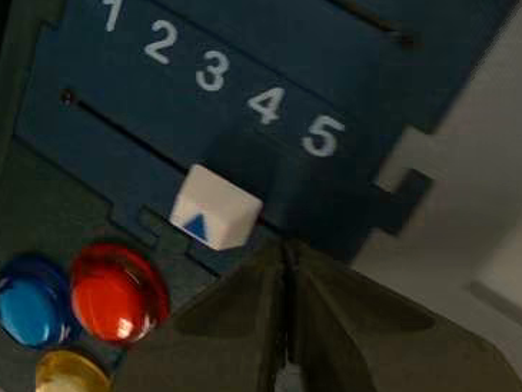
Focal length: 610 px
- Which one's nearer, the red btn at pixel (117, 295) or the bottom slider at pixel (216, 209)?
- the bottom slider
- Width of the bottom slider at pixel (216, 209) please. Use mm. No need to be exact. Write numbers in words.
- twenty millimetres
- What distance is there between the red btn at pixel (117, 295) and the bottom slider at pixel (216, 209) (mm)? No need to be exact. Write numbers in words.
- forty-nine millimetres
